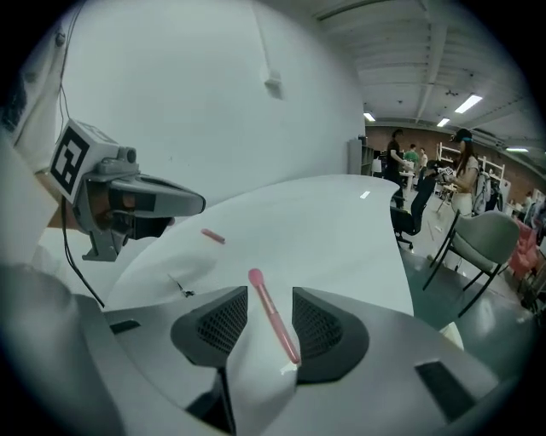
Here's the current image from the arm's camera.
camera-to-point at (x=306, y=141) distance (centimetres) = 73.9
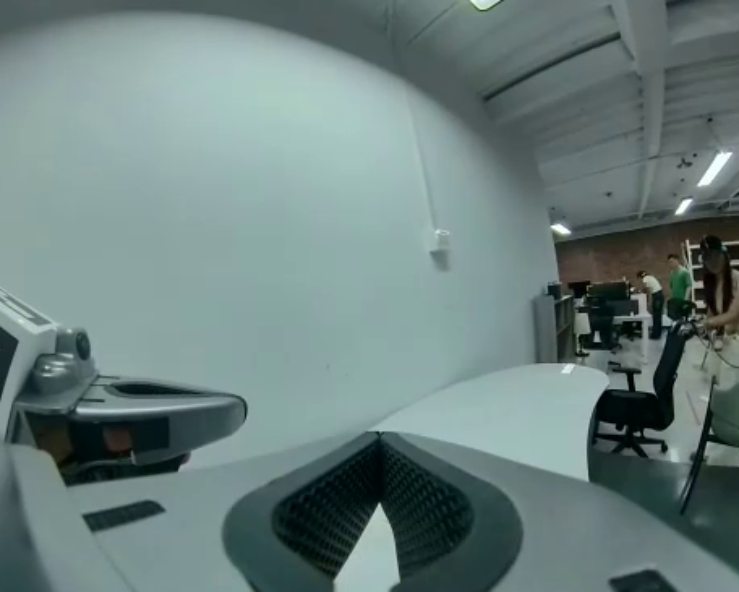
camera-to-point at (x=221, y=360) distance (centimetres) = 49.8
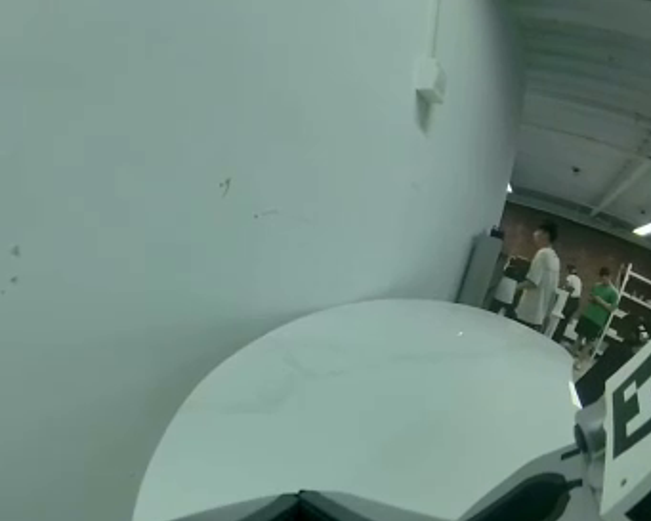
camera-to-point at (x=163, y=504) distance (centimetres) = 12.8
